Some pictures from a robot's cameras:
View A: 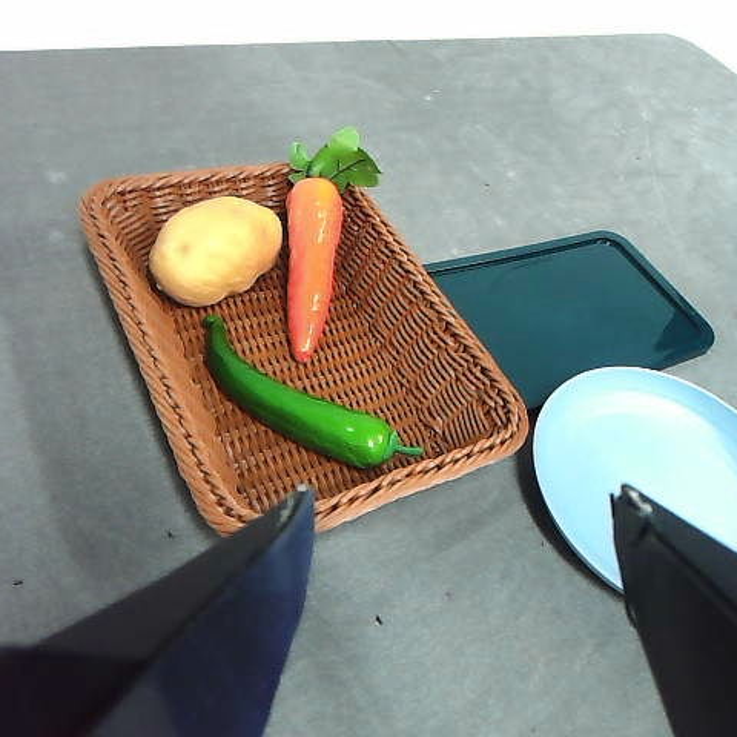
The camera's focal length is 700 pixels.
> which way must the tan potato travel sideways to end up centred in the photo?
Right.
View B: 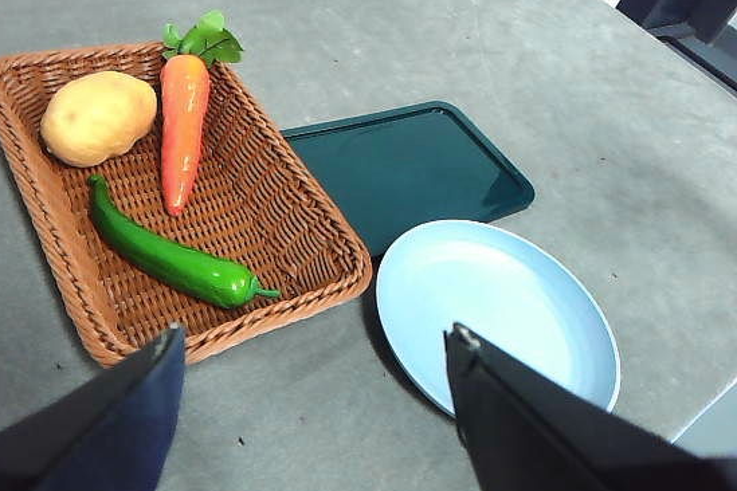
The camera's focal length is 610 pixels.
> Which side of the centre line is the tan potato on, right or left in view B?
Left.
